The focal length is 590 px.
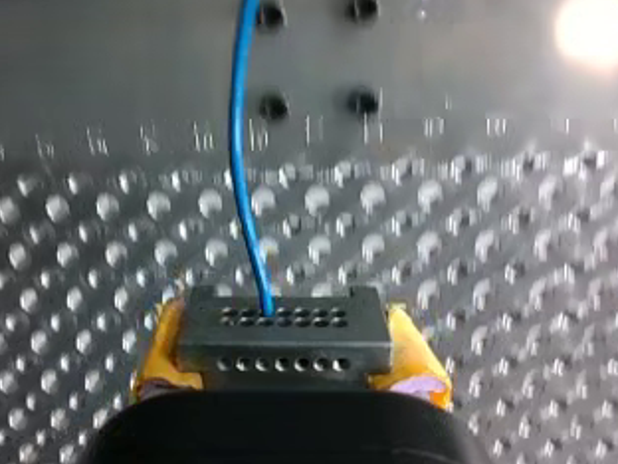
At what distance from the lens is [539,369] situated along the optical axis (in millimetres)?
236

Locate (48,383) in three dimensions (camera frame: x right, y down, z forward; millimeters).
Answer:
(-114, 66, 254)

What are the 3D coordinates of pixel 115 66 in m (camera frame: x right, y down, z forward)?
(-0.067, -0.057, 0.205)

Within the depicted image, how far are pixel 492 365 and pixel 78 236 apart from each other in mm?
169

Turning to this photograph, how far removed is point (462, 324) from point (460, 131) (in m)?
0.074

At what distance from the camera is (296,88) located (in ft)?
0.669

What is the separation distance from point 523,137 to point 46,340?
0.664 ft

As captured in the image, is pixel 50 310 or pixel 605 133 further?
pixel 50 310

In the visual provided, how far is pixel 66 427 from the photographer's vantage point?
261mm

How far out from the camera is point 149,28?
0.200 m

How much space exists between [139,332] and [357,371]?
152 millimetres

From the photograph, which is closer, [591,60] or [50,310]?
[591,60]

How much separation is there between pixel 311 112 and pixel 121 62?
0.222ft

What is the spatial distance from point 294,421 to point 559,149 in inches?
6.44

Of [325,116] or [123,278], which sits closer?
[325,116]

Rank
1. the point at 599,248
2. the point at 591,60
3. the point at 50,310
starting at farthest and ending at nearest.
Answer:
the point at 50,310 → the point at 599,248 → the point at 591,60

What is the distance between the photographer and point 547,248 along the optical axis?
21.9cm

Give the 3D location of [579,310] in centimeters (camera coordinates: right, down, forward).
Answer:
(9.9, 2.9, 22.6)

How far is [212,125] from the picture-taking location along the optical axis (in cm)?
21.0

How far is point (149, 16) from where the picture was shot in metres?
0.199

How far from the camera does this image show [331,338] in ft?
0.369

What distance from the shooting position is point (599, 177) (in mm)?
209

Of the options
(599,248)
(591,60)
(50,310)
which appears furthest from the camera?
(50,310)
